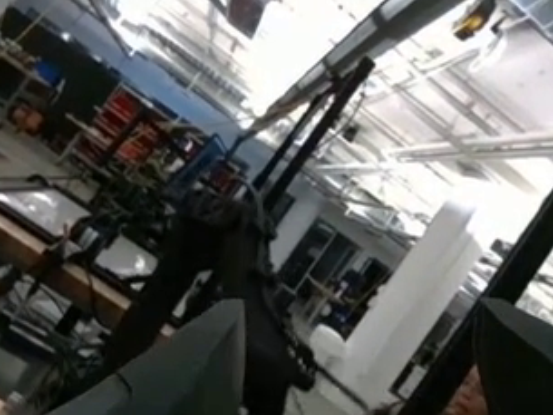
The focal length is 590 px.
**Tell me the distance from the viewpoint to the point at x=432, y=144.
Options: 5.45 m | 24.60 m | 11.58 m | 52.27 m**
5.45 m

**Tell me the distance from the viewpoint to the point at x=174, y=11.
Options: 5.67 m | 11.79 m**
5.67 m

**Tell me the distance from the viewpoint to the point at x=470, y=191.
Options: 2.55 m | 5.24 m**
5.24 m

